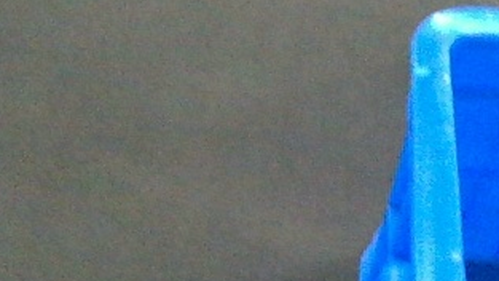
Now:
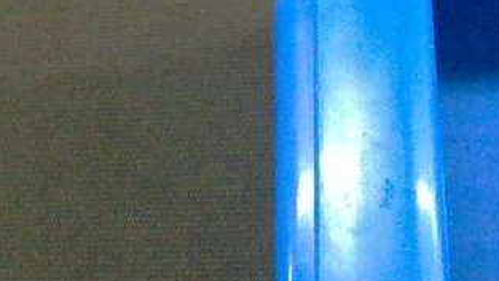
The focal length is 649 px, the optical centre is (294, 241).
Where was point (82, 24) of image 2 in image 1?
[184, 247]
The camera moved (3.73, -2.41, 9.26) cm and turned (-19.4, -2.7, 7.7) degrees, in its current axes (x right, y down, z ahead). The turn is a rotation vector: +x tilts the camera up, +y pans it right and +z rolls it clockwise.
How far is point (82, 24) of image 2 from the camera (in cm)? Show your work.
In image 1: (184, 247)
Lens distortion: small
Corrected for the turn = (184, 247) rotated by (19.4, 2.7, -7.7) degrees = (197, 34)
Parallax in x = 197 - 82 = 115 px
Pixels from centre = 197 - 294 = -97 px
Depth = (focal length * move right - pixels from centre * move ahead) / parallax = (649 * 3.73 - (-97) * 9.26) / 115 = (2420.77 - (-898.22)) / 115 = 3318.99 / 115 = 28.9 cm
